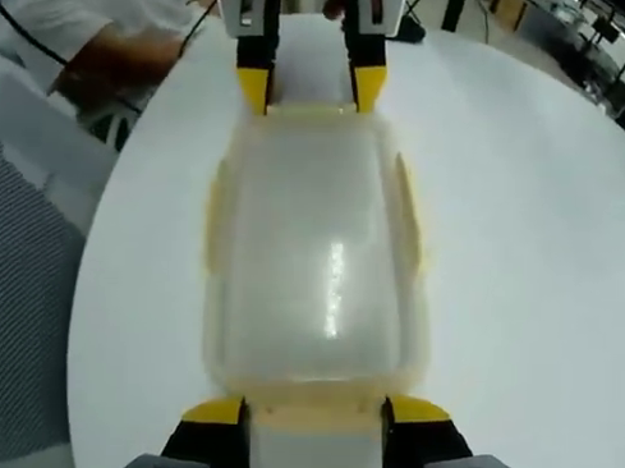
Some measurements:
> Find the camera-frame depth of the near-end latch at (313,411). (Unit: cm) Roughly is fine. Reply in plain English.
From the lens, the near-end latch at (313,411) is about 11 centimetres away.
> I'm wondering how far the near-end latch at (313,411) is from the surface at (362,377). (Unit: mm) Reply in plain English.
Measured point to point, the surface at (362,377) and the near-end latch at (313,411) are 29 millimetres apart.
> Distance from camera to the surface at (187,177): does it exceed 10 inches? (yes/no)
No.
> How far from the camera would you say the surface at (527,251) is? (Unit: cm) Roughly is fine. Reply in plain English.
The surface at (527,251) sits 14 centimetres from the camera.
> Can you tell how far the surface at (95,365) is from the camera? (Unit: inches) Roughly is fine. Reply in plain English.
The surface at (95,365) appears at a camera distance of 5 inches.
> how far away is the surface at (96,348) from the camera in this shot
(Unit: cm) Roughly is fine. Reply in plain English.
The surface at (96,348) is at a depth of 12 centimetres.
